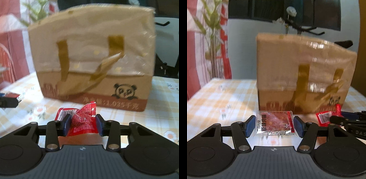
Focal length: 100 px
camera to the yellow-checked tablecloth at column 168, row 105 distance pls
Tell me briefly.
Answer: About 8.4 in.
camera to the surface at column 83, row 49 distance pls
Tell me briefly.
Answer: About 7.4 in.
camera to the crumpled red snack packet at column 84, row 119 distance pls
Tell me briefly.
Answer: About 5.3 in.
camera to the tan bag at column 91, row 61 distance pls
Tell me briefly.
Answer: About 7.6 in.
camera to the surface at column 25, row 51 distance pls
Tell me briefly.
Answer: About 21.7 in.
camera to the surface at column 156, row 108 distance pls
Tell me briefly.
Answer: About 8.3 in.
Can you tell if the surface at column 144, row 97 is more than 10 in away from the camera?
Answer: no
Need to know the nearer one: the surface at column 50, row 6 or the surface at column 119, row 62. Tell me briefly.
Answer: The surface at column 119, row 62, I think.
